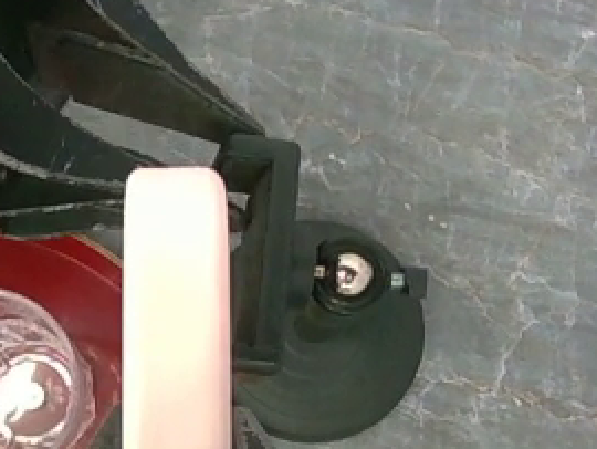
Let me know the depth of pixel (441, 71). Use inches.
19.0in

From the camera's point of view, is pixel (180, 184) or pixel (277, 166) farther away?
Pixel (277, 166)

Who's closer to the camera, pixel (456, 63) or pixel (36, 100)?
Pixel (36, 100)

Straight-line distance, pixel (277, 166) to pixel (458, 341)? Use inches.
8.3in

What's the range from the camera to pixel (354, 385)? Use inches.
16.9in

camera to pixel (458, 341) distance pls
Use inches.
17.6in

